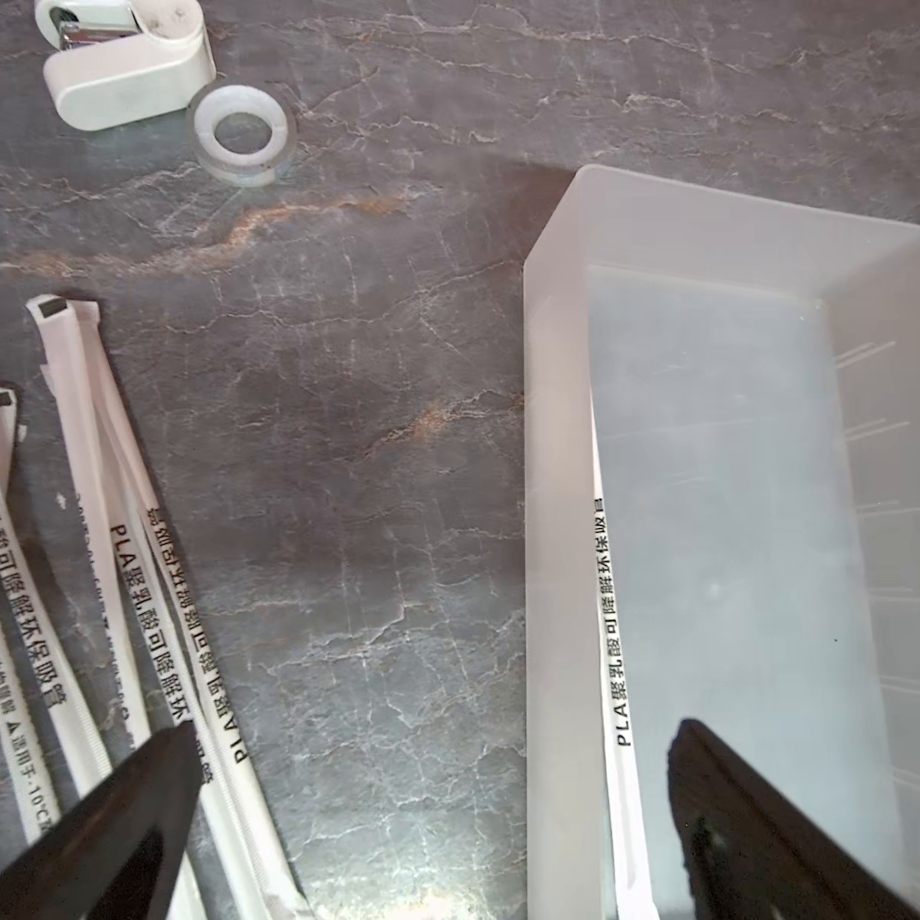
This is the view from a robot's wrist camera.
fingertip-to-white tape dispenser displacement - Left: 12 cm, up: 13 cm, forward: 19 cm
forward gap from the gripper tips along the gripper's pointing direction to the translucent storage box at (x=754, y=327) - 20 cm
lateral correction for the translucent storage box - Right
